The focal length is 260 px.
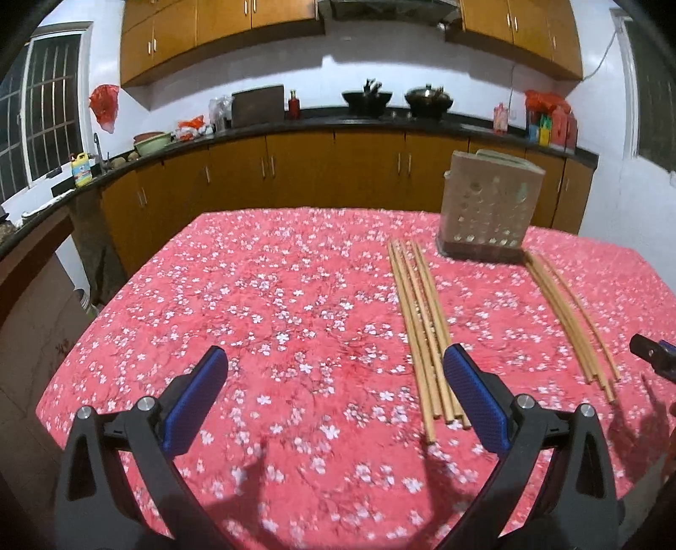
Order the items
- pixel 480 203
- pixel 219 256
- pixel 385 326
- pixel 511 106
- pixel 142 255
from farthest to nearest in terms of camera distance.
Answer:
pixel 511 106 > pixel 142 255 > pixel 219 256 > pixel 480 203 > pixel 385 326

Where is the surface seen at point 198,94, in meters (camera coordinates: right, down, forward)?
(-1.135, -1.488, 1.510)

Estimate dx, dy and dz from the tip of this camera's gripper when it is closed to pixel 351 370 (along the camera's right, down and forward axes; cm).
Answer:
(1.2, 4.2, 7.1)

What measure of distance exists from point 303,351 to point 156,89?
2.64 m

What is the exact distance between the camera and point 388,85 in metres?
1.47

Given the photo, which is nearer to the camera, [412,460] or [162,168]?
[412,460]

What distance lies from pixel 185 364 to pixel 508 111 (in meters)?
2.38

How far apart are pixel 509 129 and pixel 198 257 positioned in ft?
7.44

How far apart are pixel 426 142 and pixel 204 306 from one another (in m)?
1.37

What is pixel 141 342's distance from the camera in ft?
0.71

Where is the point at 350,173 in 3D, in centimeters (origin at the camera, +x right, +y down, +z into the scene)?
(7.6, -56.8, 135.8)

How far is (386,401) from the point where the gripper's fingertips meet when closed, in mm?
84

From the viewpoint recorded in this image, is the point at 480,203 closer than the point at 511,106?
Yes

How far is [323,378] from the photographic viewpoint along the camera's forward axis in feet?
0.64

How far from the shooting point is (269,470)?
13.2cm

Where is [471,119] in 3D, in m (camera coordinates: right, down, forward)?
(1.024, -1.194, 1.516)

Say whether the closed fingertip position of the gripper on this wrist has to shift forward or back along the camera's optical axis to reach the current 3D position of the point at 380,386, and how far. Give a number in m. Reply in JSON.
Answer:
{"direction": "forward", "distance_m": 0.058}

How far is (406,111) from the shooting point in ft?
5.13

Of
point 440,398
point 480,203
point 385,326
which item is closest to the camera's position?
point 440,398

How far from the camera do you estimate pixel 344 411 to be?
17.1 cm

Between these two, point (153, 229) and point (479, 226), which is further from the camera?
point (153, 229)

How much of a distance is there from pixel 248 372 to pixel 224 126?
6.654ft

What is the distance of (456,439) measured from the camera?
0.14m

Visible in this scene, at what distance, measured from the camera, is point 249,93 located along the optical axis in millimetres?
1498

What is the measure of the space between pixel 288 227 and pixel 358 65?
173.4 centimetres

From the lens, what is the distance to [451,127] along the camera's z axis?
1.16 meters

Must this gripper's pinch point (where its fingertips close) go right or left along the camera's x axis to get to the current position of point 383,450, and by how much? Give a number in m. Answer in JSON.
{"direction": "right", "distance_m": 0.032}
